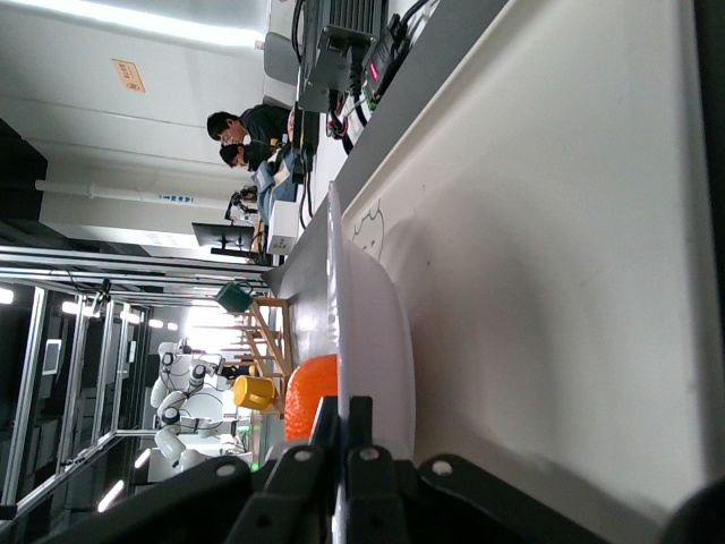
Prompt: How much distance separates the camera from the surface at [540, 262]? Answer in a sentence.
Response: The surface at [540, 262] has a depth from the camera of 14.9 cm.

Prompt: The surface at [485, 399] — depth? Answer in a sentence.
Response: In this image, the depth of the surface at [485, 399] is roughly 17.7 cm.

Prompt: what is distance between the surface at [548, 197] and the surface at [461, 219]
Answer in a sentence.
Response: As the crow flies, the surface at [548, 197] to the surface at [461, 219] is 6.4 cm.

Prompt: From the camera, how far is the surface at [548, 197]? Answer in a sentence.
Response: From where the picture was taken, the surface at [548, 197] is about 14.8 cm away.

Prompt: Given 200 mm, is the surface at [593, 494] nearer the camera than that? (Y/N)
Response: Y

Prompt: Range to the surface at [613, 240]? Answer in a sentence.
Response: The range from the camera to the surface at [613, 240] is 11.9 cm.

